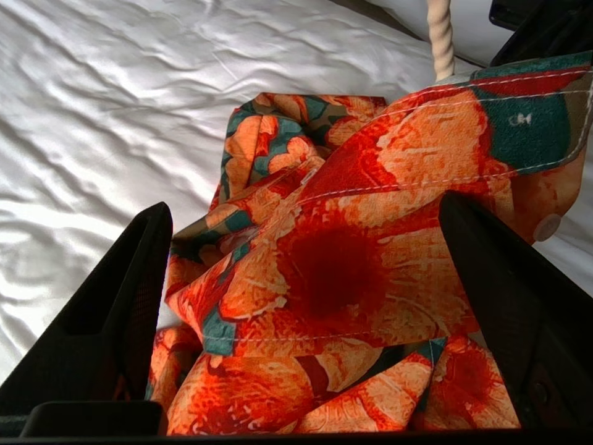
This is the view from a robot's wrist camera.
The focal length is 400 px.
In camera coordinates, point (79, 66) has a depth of 50 cm.
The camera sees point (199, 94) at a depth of 48 cm.
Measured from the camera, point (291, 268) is 14 cm away.
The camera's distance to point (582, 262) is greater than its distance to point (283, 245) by 22 cm.
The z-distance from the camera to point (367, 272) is 14 cm.
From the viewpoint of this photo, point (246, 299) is 14 cm away.
